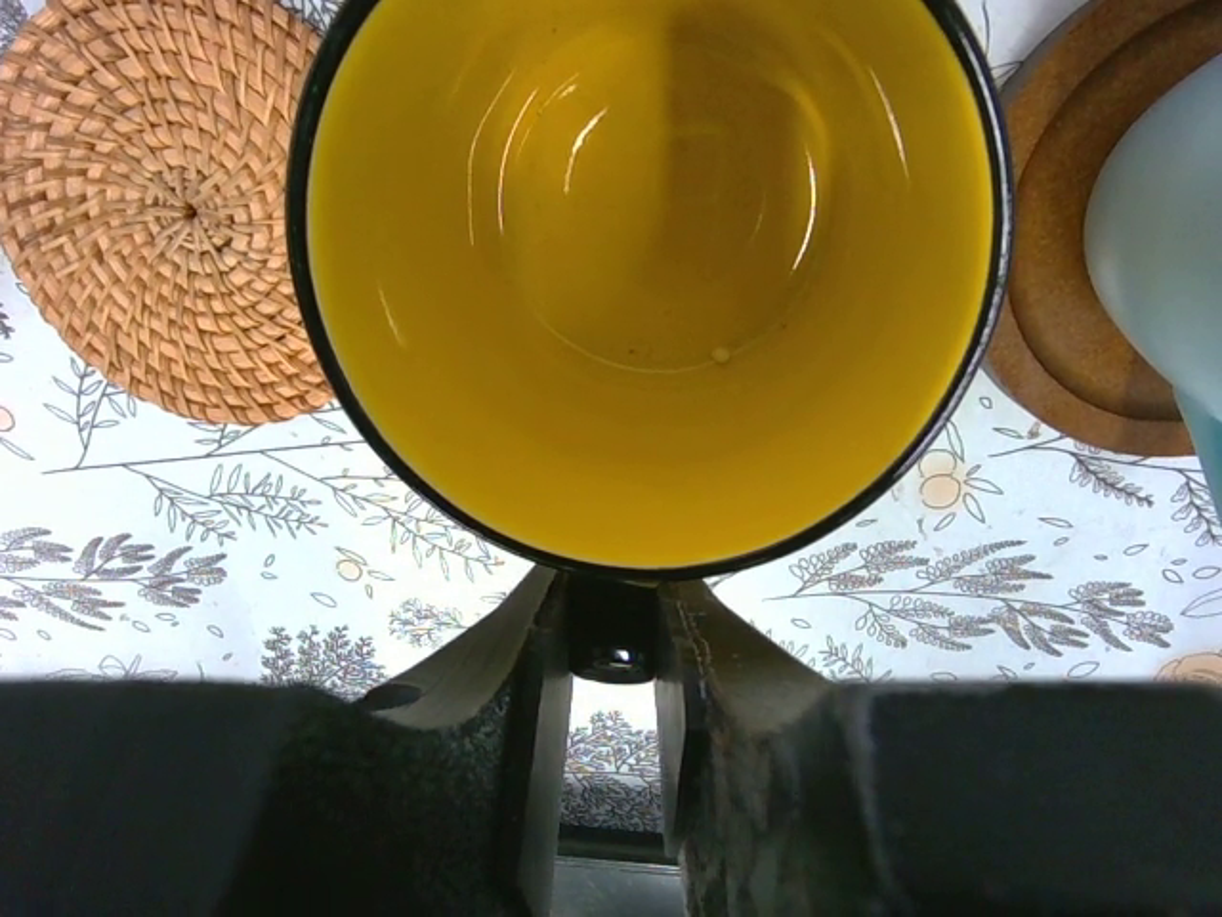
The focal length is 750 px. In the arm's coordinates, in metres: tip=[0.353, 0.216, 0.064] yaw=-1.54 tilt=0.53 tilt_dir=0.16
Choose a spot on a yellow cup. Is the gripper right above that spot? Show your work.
Yellow cup: pixel (652, 266)
Going straight down, the gripper lands at: (614, 560)
Gap right in the picture ≈ 0.006 m
Gap up in the picture ≈ 0.054 m
Picture right, in the arm's axes = (cos(yaw), sin(yaw)) = (cos(-1.54), sin(-1.54)) = (0.031, -1.000)
Picture up, in the arm's axes = (-sin(yaw), cos(yaw)) = (1.000, 0.031)
Move = gap right · picture right + gap up · picture up = 0.006 · (0.031, -1.000) + 0.054 · (1.000, 0.031) = (0.054, -0.004) m
Target = tip + move = (0.353, 0.216) + (0.054, -0.004) = (0.407, 0.212) m
Distance to move = √(0.054² + (-0.004)²) = 0.054 m
Lined up (within 0.02 m)? 0.054 ≥ 0.02, so no
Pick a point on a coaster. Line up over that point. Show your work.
Coaster: pixel (146, 113)
Going straight down, the gripper lands at: (614, 560)
Gap right in the picture ≈ -0.113 m
Gap up in the picture ≈ 0.089 m
Picture right, in the arm's axes = (cos(yaw), sin(yaw)) = (cos(-1.54), sin(-1.54)) = (0.031, -1.000)
Picture up, in the arm's axes = (-sin(yaw), cos(yaw)) = (1.000, 0.031)
Move = gap right · picture right + gap up · picture up = -0.113 · (0.031, -1.000) + 0.089 · (1.000, 0.031) = (0.085, 0.116) m
Target = tip + move = (0.353, 0.216) + (0.085, 0.116) = (0.438, 0.332) m
Distance to move = √(0.085² + 0.116²) = 0.144 m
Already lined up (within 0.02 m)? 0.144 ≥ 0.02, so no
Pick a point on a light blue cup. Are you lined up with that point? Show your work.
Light blue cup: pixel (1156, 201)
Going straight down, the gripper lands at: (614, 560)
Gap right in the picture ≈ 0.094 m
Gap up in the picture ≈ 0.068 m
Picture right, in the arm's axes = (cos(yaw), sin(yaw)) = (cos(-1.54), sin(-1.54)) = (0.031, -1.000)
Picture up, in the arm's axes = (-sin(yaw), cos(yaw)) = (1.000, 0.031)
Move = gap right · picture right + gap up · picture up = 0.094 · (0.031, -1.000) + 0.068 · (1.000, 0.031) = (0.071, -0.092) m
Target = tip + move = (0.353, 0.216) + (0.071, -0.092) = (0.424, 0.124) m
Distance to move = √(0.071² + (-0.092)²) = 0.116 m
Lined up (within 0.02 m)? 0.116 ≥ 0.02, so no
